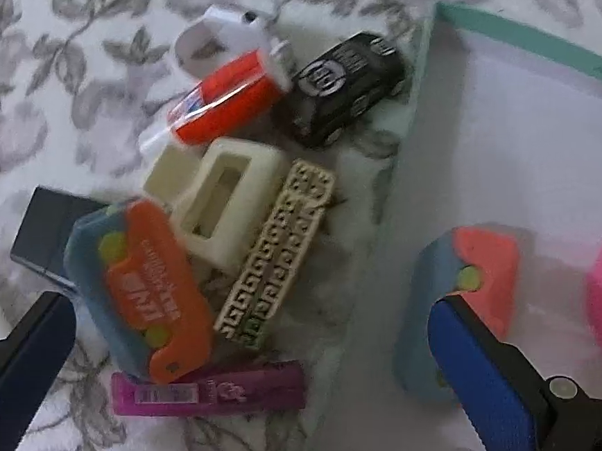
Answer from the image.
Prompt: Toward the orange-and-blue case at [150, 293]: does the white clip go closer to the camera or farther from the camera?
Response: closer

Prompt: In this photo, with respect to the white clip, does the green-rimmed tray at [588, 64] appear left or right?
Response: right

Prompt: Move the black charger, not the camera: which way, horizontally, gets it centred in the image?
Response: right

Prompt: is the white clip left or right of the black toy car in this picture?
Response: left

